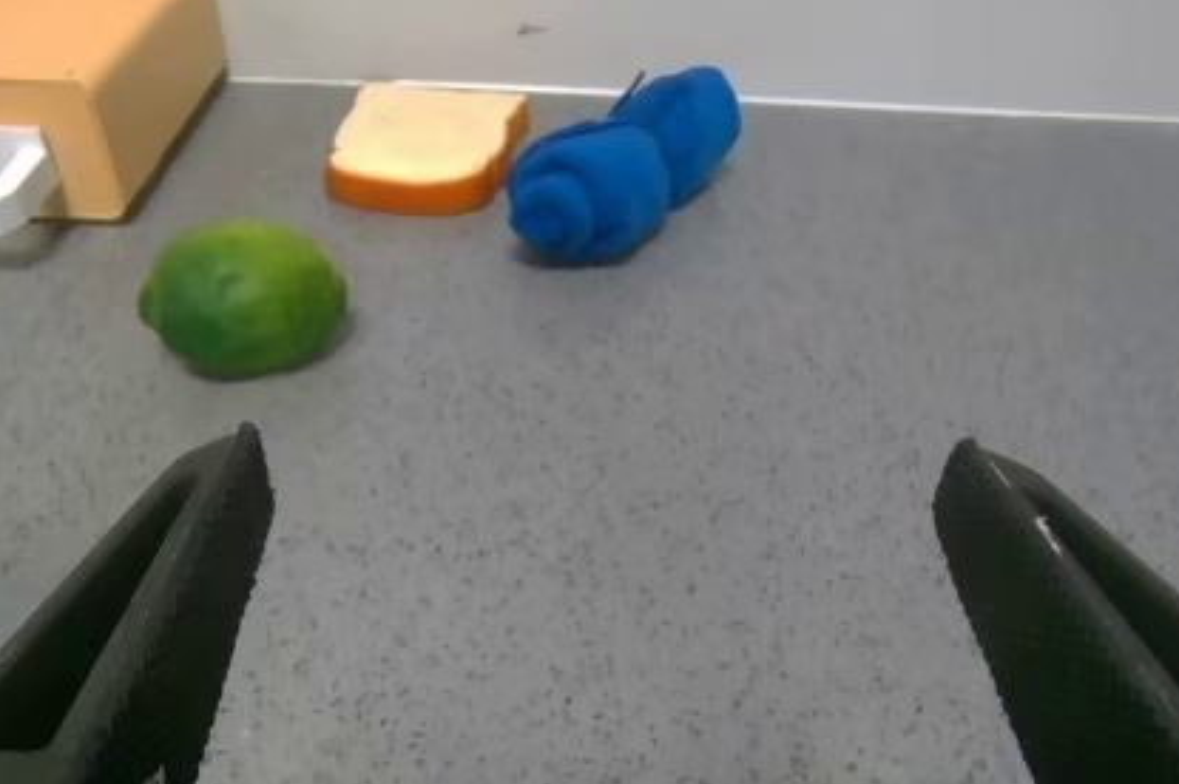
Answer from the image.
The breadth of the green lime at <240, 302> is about 0.08 m.
